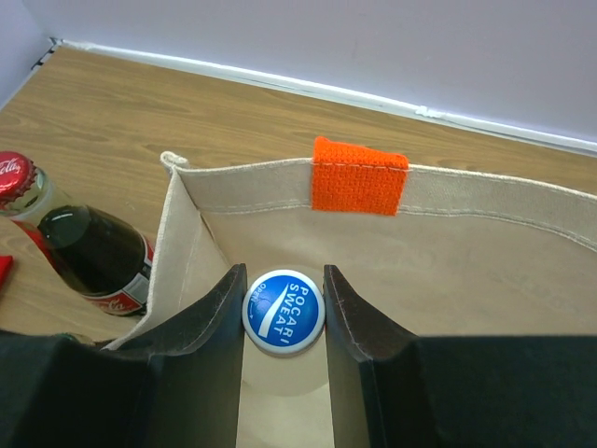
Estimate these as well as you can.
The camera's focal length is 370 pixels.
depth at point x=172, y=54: 0.565 meters.
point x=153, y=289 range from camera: 0.126 meters.
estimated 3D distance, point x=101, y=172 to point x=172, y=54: 0.230 meters.
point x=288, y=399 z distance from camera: 0.337 meters.
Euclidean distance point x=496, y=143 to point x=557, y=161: 0.076 meters.
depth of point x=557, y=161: 0.462 meters.
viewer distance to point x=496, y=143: 0.476 meters.
